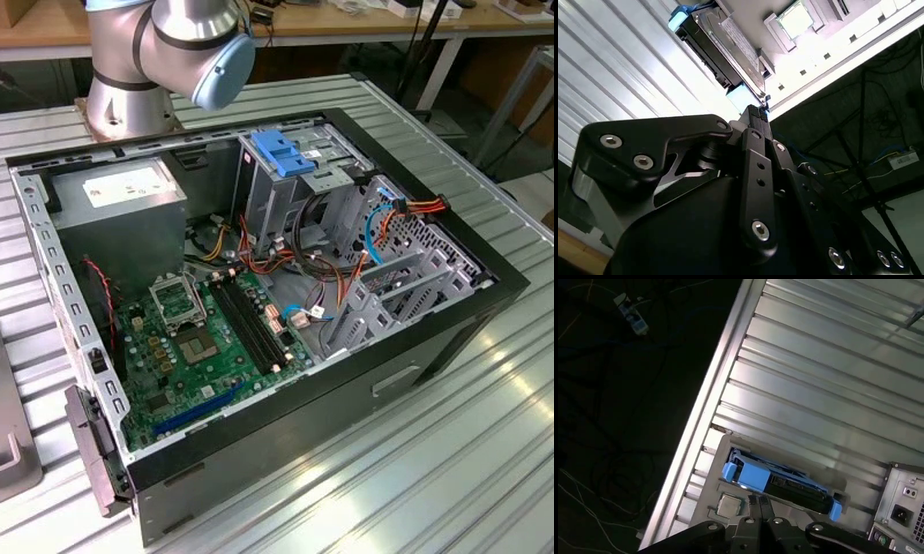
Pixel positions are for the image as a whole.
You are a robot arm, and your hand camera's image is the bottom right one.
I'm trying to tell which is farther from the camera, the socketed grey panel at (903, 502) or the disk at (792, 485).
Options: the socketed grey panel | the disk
the socketed grey panel
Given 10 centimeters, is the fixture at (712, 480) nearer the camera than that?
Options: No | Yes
No
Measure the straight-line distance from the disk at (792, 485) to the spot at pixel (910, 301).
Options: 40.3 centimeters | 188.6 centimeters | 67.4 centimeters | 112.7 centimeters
40.3 centimeters
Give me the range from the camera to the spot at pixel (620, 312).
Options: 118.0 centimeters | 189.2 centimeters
118.0 centimeters
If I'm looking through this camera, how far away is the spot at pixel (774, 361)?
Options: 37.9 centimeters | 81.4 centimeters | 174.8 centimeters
37.9 centimeters
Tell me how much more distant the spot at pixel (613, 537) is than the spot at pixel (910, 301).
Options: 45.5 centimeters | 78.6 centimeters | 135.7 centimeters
78.6 centimeters
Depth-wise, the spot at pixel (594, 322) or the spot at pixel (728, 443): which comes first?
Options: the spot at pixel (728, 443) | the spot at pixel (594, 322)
the spot at pixel (728, 443)
